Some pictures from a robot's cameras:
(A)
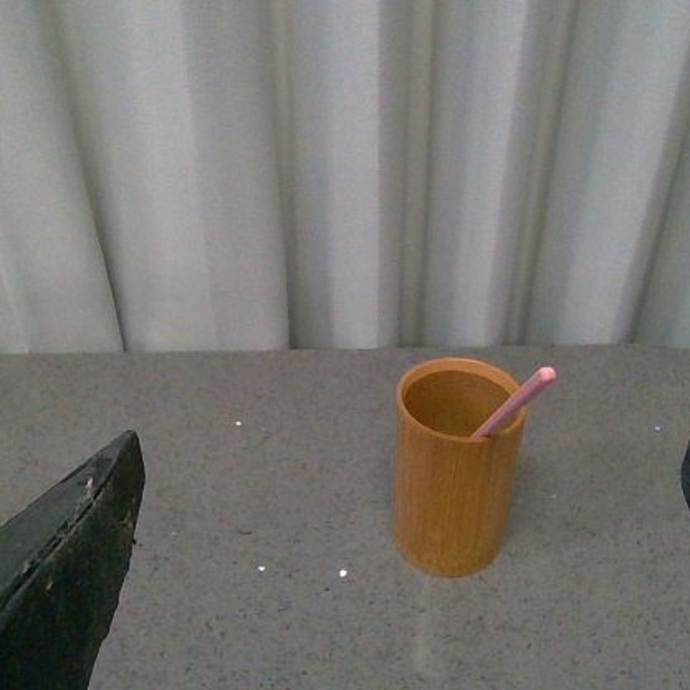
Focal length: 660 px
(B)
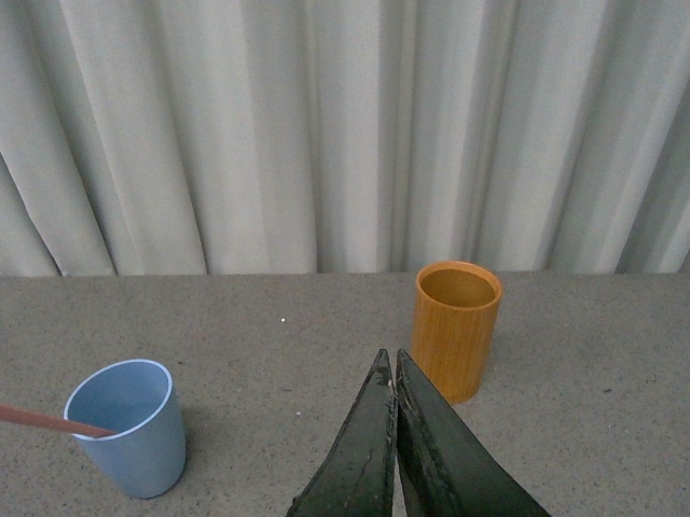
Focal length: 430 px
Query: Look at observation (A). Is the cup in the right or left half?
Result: Right
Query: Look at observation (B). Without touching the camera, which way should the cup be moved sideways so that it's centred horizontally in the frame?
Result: Right
